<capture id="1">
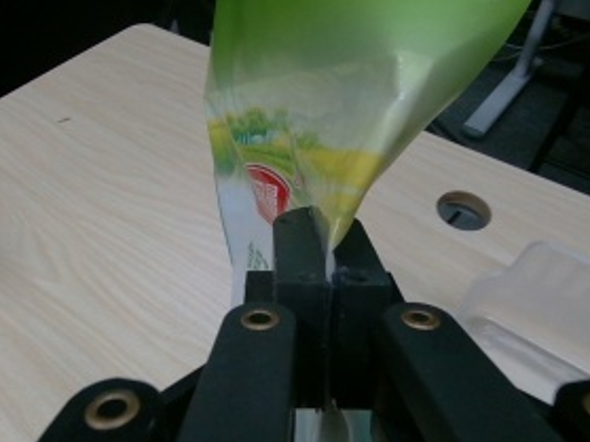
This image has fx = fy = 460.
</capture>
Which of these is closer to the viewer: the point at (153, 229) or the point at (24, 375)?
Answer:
point at (24, 375)
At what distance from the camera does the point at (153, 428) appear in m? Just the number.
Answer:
0.055
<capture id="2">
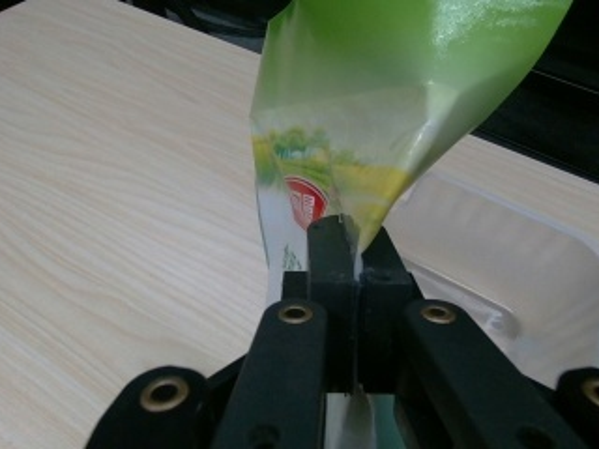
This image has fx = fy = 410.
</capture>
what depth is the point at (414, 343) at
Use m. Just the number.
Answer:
0.066
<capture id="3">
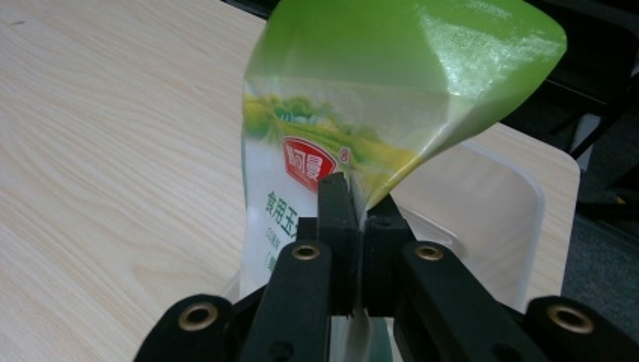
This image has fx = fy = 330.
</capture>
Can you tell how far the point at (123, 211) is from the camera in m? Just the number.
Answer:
0.285
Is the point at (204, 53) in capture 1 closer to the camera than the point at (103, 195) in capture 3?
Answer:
No.
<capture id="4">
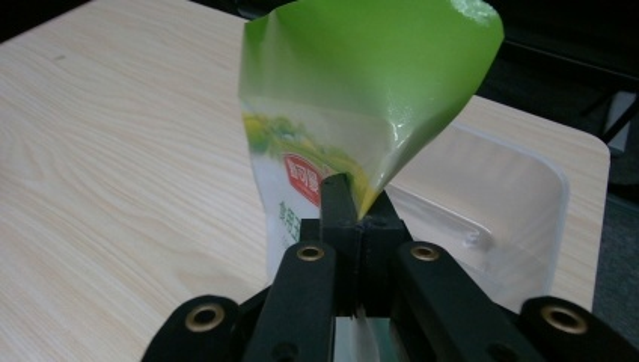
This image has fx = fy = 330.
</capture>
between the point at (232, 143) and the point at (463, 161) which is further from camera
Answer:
point at (232, 143)
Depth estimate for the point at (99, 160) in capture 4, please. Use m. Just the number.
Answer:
0.356
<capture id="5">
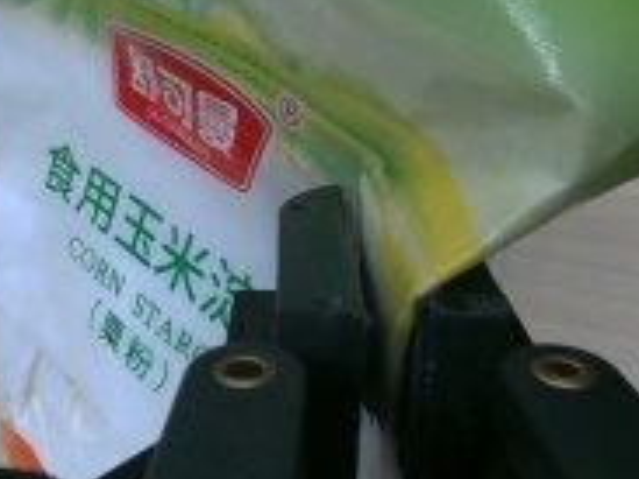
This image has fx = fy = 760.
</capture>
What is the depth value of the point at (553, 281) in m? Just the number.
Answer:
0.253
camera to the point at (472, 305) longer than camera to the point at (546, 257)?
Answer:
No.
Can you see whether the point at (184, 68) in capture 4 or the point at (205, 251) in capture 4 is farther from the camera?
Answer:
point at (184, 68) in capture 4
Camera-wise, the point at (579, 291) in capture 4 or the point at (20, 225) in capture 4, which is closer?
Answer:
point at (579, 291) in capture 4
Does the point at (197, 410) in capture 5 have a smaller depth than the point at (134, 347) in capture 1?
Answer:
Yes.
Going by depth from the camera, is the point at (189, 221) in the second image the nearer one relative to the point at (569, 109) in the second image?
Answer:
Yes.
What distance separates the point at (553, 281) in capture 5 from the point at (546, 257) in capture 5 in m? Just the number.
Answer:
0.010
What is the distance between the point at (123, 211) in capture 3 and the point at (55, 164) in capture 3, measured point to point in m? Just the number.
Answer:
0.091
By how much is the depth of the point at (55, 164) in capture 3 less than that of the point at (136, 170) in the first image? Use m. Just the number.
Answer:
0.171
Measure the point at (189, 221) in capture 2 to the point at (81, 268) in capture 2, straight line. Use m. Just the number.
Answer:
0.093
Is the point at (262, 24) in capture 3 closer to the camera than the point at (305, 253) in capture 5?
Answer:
No.
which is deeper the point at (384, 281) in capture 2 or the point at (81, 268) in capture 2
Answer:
point at (81, 268) in capture 2
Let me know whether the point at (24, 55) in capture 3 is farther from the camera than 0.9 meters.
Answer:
No.
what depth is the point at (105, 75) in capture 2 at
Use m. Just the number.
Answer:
0.475
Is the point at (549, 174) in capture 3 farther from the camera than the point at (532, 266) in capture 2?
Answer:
Yes.
